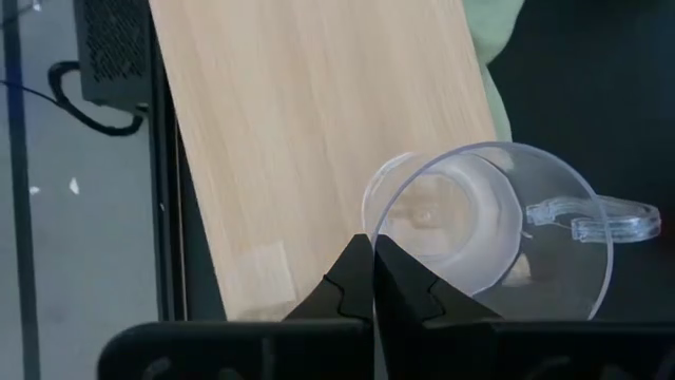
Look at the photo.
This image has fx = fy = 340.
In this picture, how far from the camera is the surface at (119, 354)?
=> About 3.6cm.
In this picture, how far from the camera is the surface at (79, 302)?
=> About 117.9cm.
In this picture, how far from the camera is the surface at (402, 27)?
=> About 21.0cm.
